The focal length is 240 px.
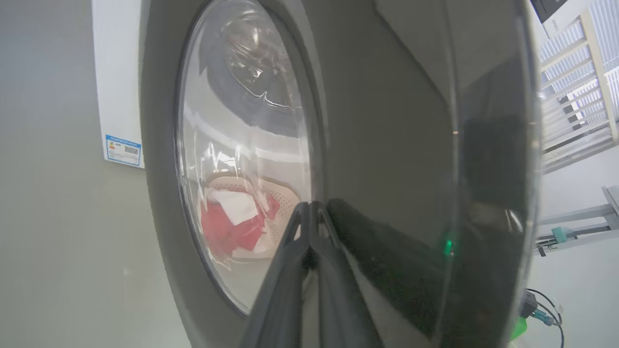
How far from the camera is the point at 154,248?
595 mm

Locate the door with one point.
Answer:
(387, 145)
